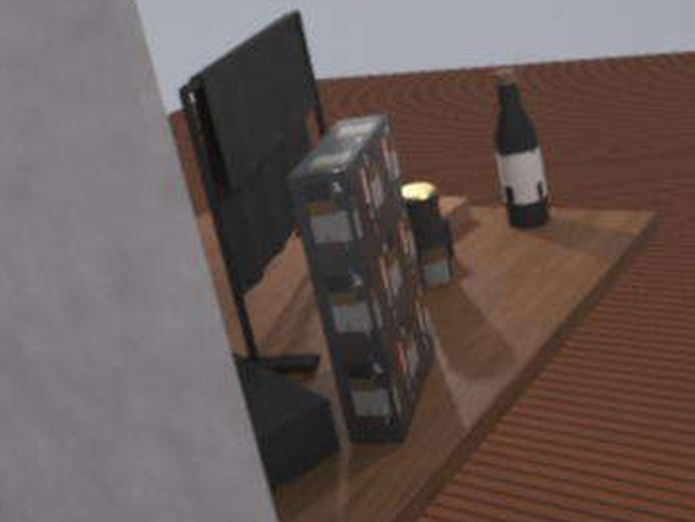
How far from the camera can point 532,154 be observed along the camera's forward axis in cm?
143.4

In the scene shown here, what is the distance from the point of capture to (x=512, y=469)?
7.776 ft

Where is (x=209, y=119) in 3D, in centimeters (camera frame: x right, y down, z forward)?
(-16.6, -17.1, 118.5)

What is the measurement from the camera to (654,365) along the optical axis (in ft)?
8.744

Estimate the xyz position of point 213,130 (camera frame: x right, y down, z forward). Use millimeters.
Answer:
(-162, -158, 1193)

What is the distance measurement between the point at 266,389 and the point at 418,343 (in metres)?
0.178

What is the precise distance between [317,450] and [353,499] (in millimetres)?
77

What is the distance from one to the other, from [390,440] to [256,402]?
0.462ft

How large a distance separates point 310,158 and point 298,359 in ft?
1.055

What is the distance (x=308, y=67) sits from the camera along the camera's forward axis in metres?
1.520

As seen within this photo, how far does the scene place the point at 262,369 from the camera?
1099mm

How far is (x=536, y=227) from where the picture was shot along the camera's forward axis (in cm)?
147.1

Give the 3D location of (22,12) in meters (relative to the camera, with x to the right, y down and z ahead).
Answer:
(-0.222, -0.170, 0.656)

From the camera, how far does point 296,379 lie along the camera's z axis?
3.916 feet

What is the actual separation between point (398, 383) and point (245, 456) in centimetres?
31.6

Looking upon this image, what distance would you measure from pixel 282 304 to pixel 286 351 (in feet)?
0.486

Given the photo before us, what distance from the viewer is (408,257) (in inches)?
43.56

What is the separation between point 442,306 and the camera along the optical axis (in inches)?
51.04
